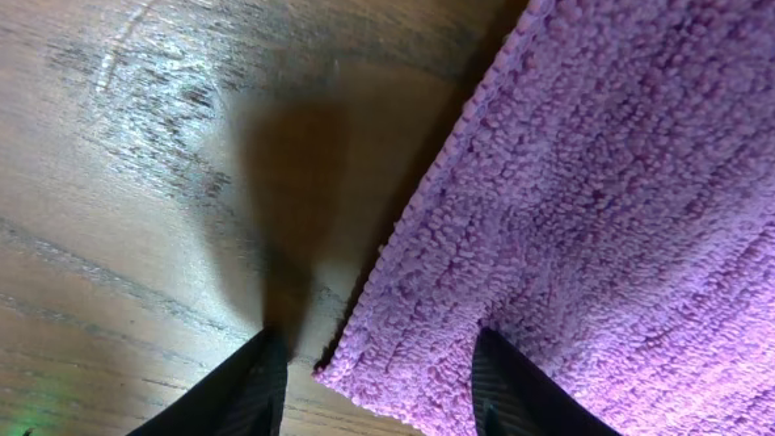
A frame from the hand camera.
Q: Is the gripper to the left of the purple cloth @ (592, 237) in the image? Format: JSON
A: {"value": true}
